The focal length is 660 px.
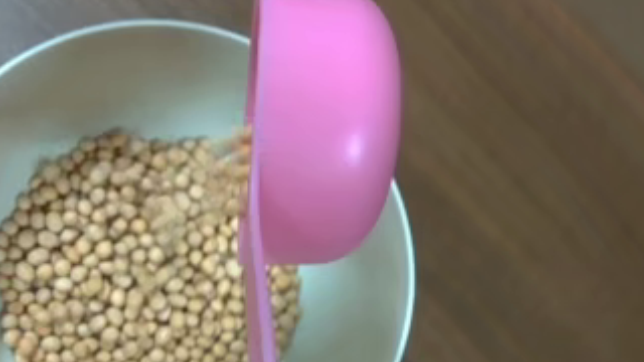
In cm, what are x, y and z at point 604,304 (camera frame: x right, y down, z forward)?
(16.8, 7.4, 39.1)

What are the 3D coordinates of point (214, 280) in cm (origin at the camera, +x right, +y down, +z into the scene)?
(-4.4, 4.1, 26.5)

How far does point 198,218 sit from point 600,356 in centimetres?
25.6

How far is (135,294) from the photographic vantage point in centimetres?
25.1

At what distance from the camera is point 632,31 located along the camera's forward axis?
1.463 ft

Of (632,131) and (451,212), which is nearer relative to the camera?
(451,212)

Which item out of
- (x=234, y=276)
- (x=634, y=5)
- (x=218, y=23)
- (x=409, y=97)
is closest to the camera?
(x=234, y=276)

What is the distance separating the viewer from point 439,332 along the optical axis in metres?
0.348

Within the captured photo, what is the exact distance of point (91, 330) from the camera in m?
0.243

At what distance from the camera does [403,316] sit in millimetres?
232

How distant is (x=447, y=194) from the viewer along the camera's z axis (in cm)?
37.7

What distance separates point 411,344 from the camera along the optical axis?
0.340 metres

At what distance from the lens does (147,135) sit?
270 mm

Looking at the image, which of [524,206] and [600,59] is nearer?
[524,206]

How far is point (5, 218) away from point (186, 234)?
0.226ft

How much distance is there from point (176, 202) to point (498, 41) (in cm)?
25.4

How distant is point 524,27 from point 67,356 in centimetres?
34.5

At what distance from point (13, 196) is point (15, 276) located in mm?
31

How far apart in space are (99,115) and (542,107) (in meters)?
0.281

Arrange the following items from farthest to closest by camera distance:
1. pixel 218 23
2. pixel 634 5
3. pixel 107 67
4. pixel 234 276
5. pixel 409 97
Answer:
pixel 634 5, pixel 409 97, pixel 218 23, pixel 234 276, pixel 107 67

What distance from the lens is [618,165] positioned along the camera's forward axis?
42.9 cm

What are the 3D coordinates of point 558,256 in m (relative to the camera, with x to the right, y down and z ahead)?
(0.139, 0.045, 0.391)

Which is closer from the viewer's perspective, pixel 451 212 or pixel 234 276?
pixel 234 276
